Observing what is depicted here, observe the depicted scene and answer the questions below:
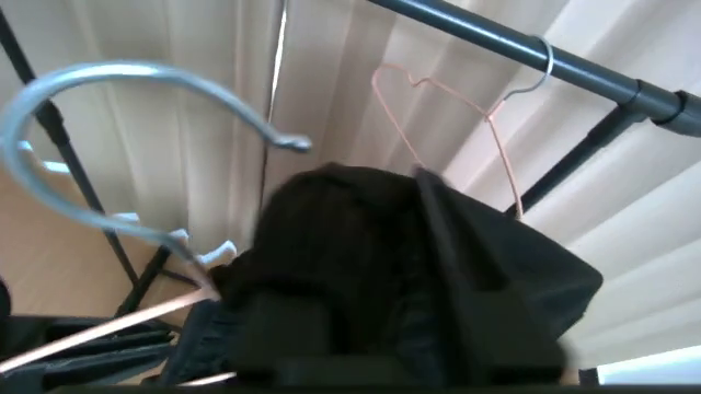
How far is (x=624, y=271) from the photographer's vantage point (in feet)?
2.988

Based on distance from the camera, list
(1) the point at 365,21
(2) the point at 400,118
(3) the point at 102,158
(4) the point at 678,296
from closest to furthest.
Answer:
1. (1) the point at 365,21
2. (2) the point at 400,118
3. (4) the point at 678,296
4. (3) the point at 102,158

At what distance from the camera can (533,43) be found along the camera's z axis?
1.112 feet

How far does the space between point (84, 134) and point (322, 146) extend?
31.19 inches

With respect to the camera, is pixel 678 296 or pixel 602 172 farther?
pixel 678 296

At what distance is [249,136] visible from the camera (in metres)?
0.887

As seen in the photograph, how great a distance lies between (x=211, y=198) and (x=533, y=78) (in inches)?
39.02

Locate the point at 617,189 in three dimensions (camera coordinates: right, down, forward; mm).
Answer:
(552, -21, 716)

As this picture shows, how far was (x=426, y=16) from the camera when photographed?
1.127ft

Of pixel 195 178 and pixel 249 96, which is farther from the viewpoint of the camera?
pixel 195 178

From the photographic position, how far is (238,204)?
1.159 meters

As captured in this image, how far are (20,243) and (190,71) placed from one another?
3.401 ft

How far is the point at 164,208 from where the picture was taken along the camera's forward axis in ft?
4.235

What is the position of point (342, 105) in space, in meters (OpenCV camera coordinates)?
(-0.015, -0.206, 0.769)

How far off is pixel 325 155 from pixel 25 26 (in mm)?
780

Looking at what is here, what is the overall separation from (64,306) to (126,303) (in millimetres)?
191

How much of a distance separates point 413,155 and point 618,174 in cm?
40.9

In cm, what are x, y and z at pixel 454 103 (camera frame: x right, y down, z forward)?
(20.5, -18.8, 68.5)

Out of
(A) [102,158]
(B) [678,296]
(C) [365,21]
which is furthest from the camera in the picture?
(A) [102,158]

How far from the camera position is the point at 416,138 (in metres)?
0.779

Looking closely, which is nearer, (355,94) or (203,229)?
(355,94)

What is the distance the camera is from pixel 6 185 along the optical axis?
133.8 centimetres

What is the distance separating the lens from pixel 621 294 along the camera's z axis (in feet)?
3.275
